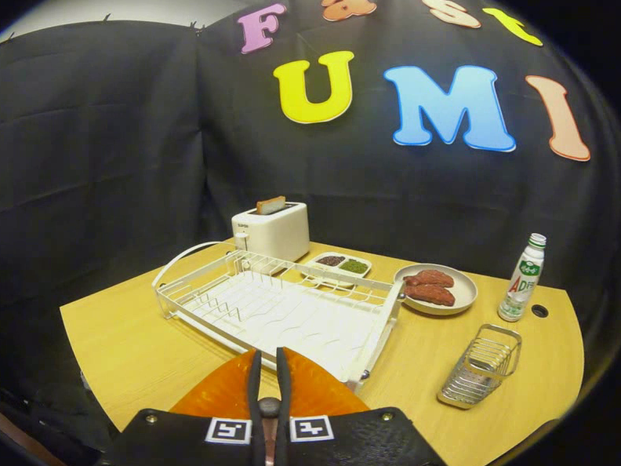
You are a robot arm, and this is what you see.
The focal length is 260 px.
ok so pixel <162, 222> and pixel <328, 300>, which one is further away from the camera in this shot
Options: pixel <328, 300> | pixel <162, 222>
pixel <162, 222>
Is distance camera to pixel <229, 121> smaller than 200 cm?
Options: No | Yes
Yes
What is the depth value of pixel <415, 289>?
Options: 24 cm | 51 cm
51 cm
